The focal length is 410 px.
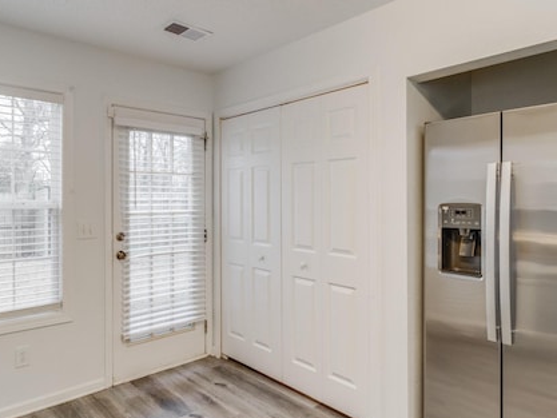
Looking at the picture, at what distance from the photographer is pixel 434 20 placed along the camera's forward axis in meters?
2.12

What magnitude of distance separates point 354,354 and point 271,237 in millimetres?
1000

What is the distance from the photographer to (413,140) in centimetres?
227

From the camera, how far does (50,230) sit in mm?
2614

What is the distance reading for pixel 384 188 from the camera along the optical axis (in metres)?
2.33

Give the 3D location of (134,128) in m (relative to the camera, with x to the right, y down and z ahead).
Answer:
(-1.08, -0.60, 3.00)

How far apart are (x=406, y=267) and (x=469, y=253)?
32 centimetres

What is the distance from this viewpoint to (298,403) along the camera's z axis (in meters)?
2.73

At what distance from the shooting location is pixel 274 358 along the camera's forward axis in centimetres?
304

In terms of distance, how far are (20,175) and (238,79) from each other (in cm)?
172

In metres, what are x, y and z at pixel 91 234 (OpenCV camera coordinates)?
(-1.30, 0.18, 2.78)

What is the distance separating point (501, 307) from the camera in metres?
1.89

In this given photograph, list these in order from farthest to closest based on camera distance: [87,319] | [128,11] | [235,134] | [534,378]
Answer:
[235,134] → [87,319] → [128,11] → [534,378]

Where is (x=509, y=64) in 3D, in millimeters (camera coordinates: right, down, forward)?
(1418, -890, 2604)

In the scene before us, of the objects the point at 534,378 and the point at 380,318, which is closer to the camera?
the point at 534,378

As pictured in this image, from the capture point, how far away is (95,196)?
9.18 ft

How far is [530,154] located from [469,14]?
0.74m

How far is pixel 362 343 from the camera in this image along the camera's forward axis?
247 cm

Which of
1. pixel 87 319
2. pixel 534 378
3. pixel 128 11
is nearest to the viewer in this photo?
pixel 534 378

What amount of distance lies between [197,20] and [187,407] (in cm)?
243

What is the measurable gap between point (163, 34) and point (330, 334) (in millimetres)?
2223

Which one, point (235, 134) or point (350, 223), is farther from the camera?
point (235, 134)

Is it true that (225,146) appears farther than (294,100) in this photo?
Yes
